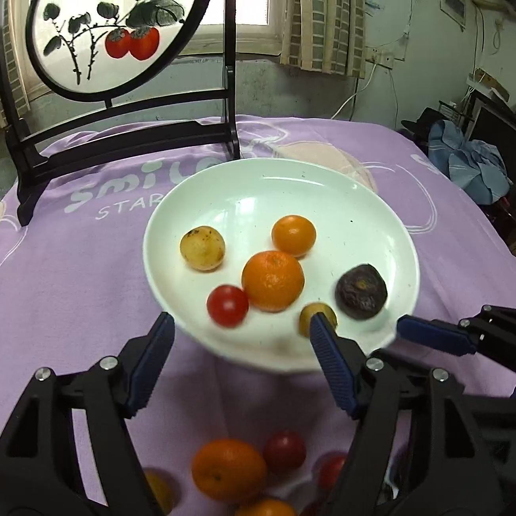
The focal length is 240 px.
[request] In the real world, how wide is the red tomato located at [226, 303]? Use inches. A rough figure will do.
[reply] 1
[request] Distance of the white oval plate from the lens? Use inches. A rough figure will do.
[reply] 11
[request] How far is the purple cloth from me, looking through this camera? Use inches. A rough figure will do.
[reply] 7
